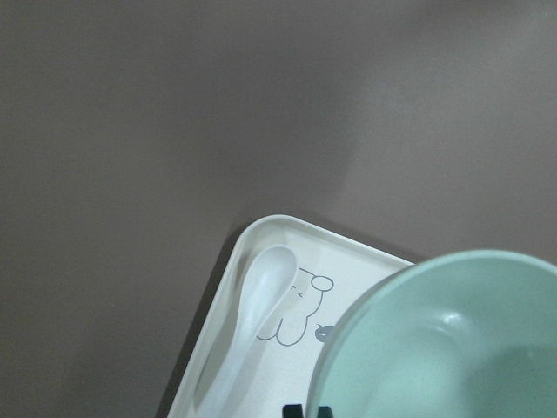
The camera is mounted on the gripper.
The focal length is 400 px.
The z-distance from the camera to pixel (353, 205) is 12.9 inches.
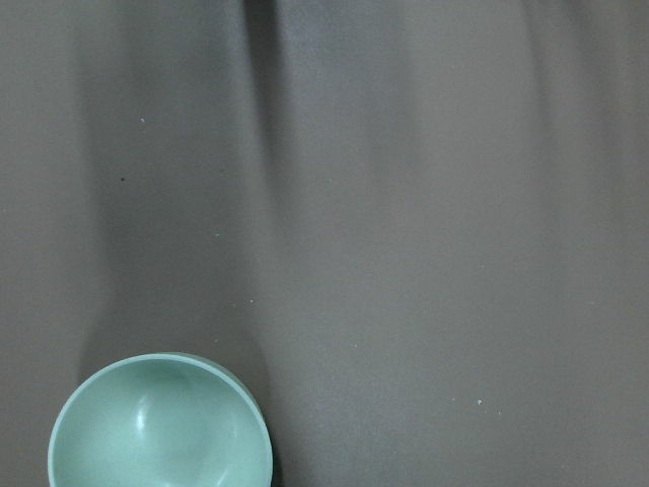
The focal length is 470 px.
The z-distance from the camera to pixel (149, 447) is 12.9 inches.
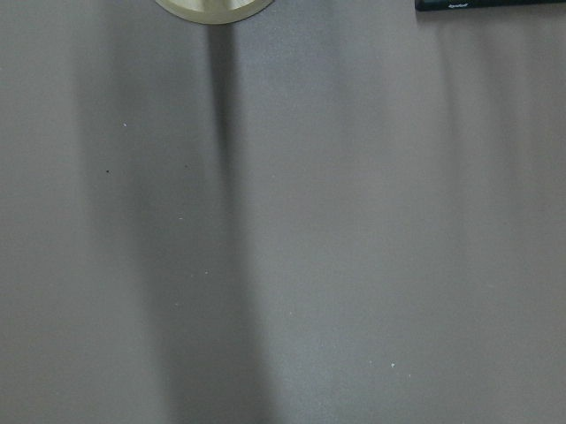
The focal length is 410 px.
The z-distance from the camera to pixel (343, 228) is 13.9 inches.
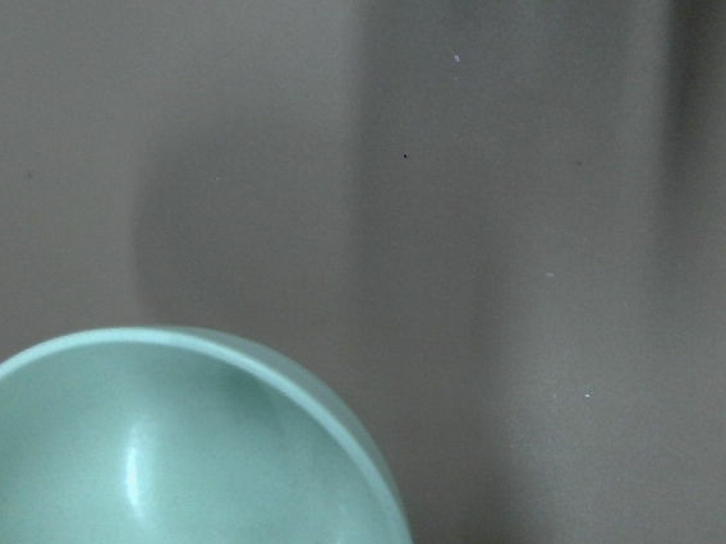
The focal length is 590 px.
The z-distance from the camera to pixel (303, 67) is 9.9 inches.
